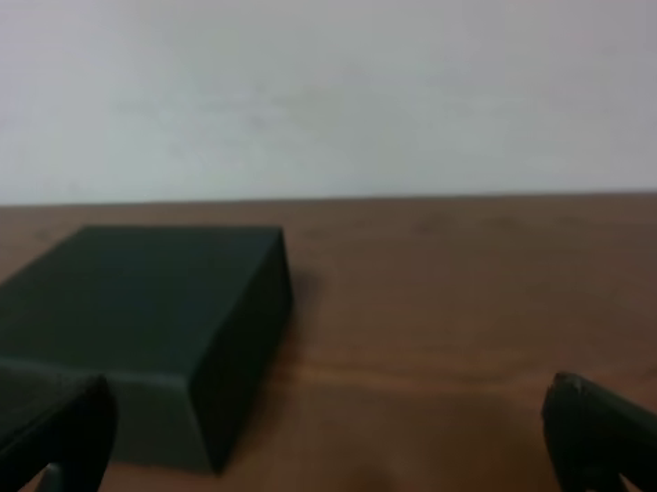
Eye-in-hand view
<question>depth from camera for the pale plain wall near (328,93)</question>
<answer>578 millimeters</answer>
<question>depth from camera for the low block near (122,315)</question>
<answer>294 millimeters</answer>
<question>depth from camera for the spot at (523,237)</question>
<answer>498 millimeters</answer>
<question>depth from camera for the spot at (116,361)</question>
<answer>254 millimeters</answer>
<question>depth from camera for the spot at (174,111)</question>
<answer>625 millimeters</answer>
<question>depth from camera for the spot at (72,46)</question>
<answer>605 millimeters</answer>
